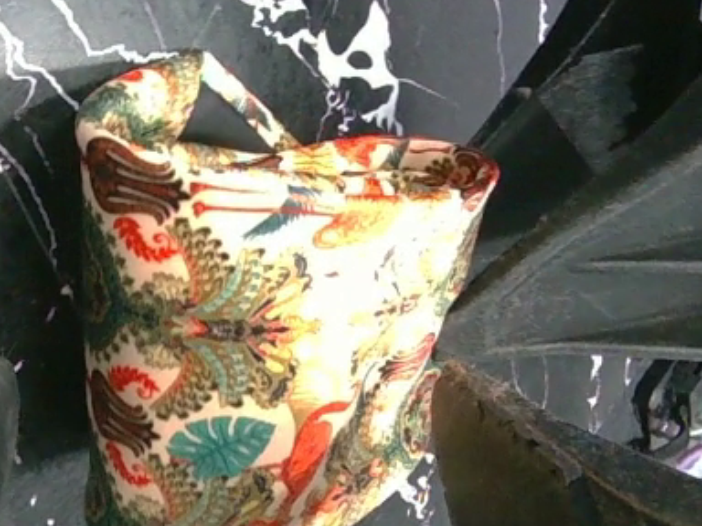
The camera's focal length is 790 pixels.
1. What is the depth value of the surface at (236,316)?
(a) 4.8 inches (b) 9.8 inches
a
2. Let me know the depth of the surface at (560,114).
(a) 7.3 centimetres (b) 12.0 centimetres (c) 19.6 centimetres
c
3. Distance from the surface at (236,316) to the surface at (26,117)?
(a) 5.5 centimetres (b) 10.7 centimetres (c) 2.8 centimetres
a
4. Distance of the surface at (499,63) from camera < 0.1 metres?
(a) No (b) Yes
a
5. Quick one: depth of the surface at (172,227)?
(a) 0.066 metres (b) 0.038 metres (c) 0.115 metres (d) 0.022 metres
c
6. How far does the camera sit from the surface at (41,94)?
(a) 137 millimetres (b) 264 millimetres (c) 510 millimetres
a
